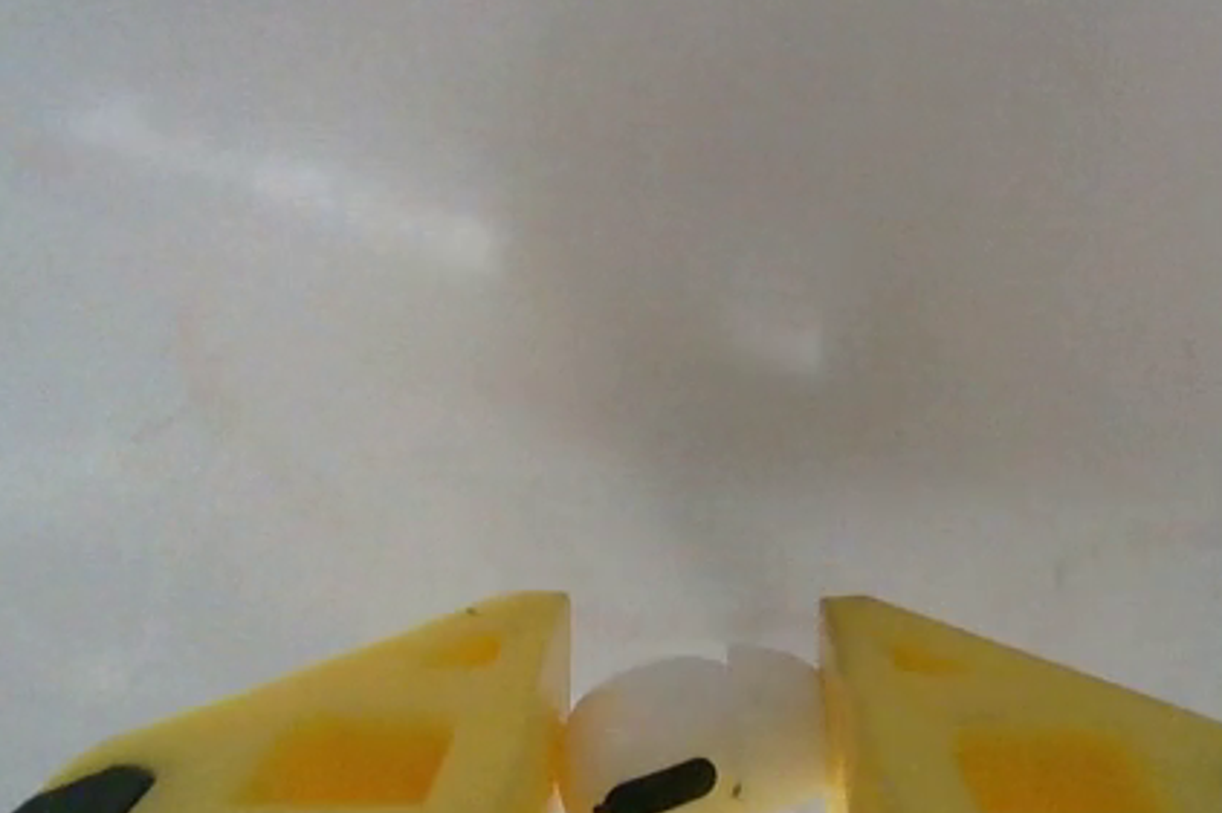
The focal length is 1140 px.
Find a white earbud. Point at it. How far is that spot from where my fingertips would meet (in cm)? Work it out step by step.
Where the fingertips would meet: pixel (696, 650), depth ≈ 9.4 cm
White earbud: pixel (690, 750), depth ≈ 8.1 cm
Forward = object depth - fingertip depth = 8.1 - 9.4 = -1.3 cm
Right of the fingertips ≈ -0.1 cm
Down from the fingertips ≈ 0.3 cm
Total distance = √(forward² + right² + down²) = √((-1.3)² + (-0.1)² + 0.3²) = 1.3 cm
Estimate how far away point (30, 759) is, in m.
0.138
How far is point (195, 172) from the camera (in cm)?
9.6
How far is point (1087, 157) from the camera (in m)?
0.086
